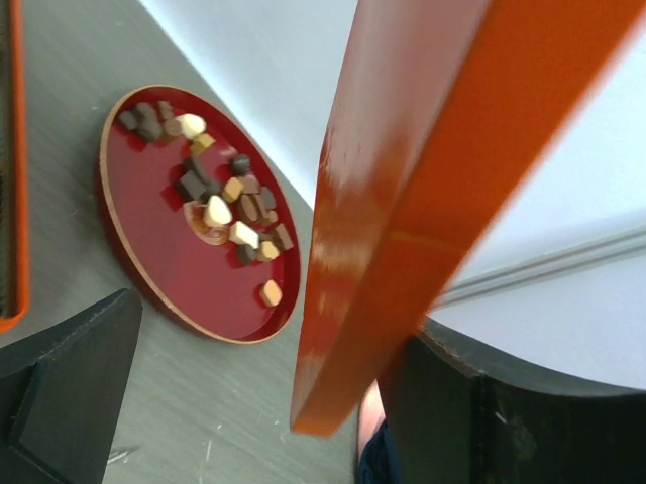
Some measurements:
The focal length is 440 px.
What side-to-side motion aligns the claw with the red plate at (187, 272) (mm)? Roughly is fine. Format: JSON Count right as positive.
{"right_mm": -68}
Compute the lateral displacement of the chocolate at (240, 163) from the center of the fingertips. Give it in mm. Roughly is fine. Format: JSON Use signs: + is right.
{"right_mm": -18}
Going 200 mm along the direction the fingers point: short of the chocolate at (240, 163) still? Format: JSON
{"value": true}
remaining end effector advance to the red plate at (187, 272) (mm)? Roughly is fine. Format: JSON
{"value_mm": 181}
